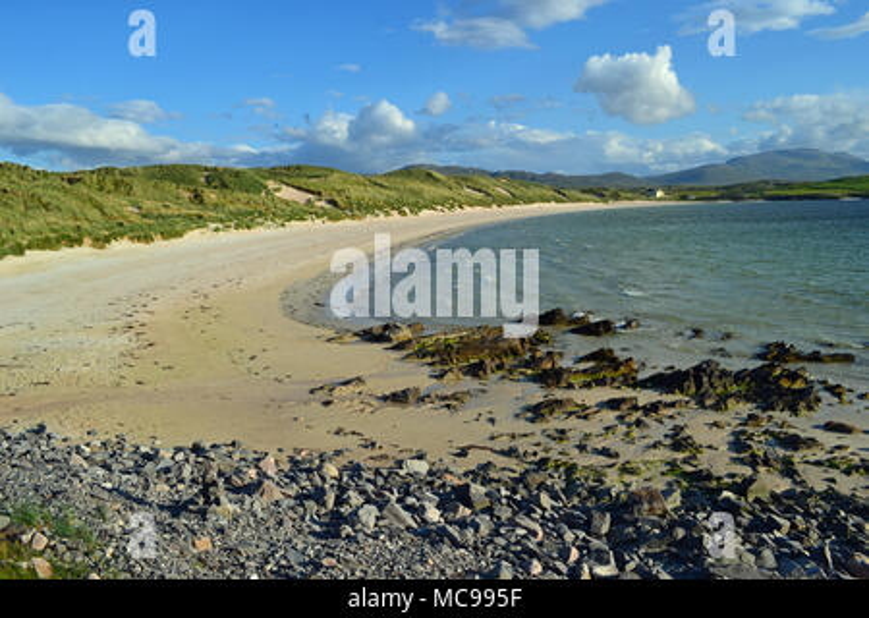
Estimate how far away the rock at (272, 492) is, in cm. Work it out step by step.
Edge pixels: (257, 494), (283, 494)
Physical span ≈ 27.4 cm
Span in pixels = 283 - 257 = 26 px
Focal length ≈ 570 px
Depth = focal length × physical span / span in pixels = 570 × 27.4 / 26 = 600.7 cm
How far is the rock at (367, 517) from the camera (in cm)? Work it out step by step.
Edge pixels: (368, 504), (368, 531)
Physical span ≈ 26.4 cm
Span in pixels = 531 - 504 = 27 px
Depth = focal length × physical span / span in pixels = 570 × 26.4 / 27 = 557.3 cm
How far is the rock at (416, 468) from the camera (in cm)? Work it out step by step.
Edge pixels: (402, 464), (430, 468)
Physical span ≈ 34.9 cm
Span in pixels = √((430 - 402)² + (468 - 464)²) = 28 px
Depth = focal length × physical span / span in pixels = 570 × 34.9 / 28 = 710.5 cm
